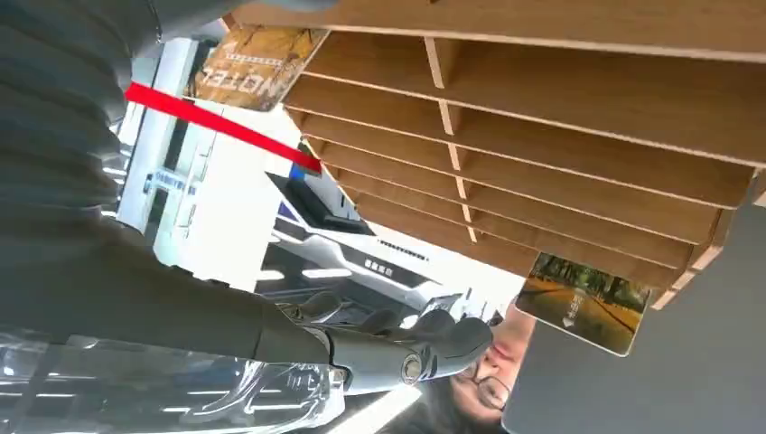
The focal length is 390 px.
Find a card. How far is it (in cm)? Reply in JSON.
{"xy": [586, 302], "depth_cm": 19.9}
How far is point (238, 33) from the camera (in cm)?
16.4
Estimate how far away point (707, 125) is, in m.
0.11
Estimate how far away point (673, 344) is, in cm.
25.2
